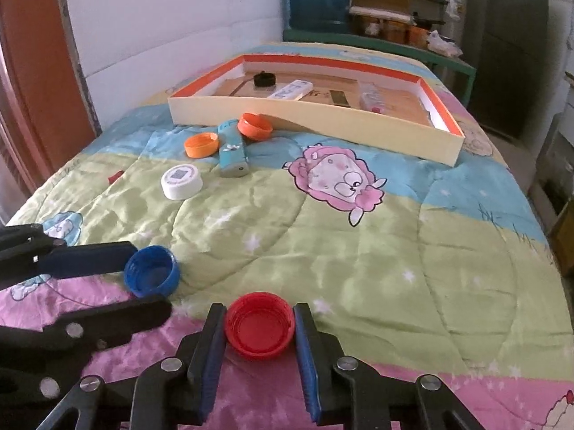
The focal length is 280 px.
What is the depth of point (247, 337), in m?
0.118
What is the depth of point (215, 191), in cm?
19.4
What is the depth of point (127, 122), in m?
0.301
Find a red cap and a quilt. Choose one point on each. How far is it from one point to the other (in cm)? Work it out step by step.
Red cap: pixel (259, 330), depth ≈ 11.9 cm
Quilt: pixel (356, 256), depth ≈ 14.9 cm
Difference across the image ≈ 6.3 cm
Depth difference = 14.9 - 11.9 = 3.0 cm
Total distance = √(difference across the image² + depth difference²) = √(6.3² + 3.0²) = 7.0 cm
